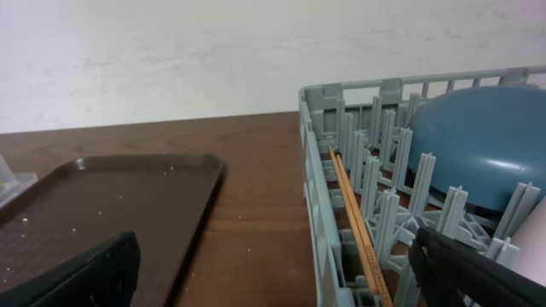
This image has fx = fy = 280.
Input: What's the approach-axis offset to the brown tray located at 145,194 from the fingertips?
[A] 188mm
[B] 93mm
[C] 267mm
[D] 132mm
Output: [C] 267mm
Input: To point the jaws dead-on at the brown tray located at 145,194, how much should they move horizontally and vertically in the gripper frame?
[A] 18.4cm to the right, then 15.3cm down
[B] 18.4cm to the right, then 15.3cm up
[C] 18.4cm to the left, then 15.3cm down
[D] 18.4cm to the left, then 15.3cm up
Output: [C] 18.4cm to the left, then 15.3cm down
